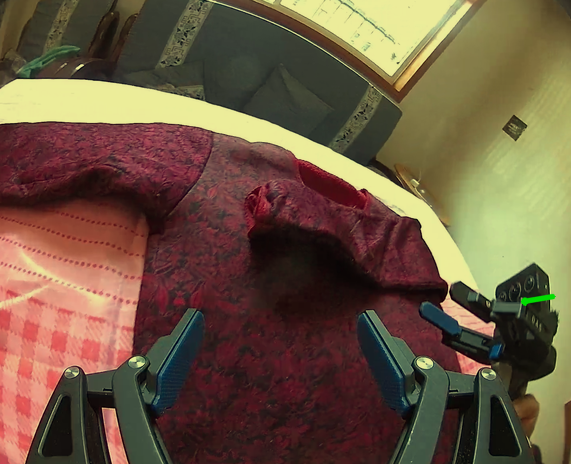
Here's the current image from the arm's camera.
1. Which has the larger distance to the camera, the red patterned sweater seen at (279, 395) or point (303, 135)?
point (303, 135)
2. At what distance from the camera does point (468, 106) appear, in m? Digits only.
1.232
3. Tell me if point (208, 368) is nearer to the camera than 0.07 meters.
No.
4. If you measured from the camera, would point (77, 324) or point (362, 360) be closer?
point (77, 324)
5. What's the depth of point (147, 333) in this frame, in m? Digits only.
0.129
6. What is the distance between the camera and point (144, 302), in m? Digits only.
0.142
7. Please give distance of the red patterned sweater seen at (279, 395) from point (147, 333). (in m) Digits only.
0.097
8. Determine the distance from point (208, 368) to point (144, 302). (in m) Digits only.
0.062
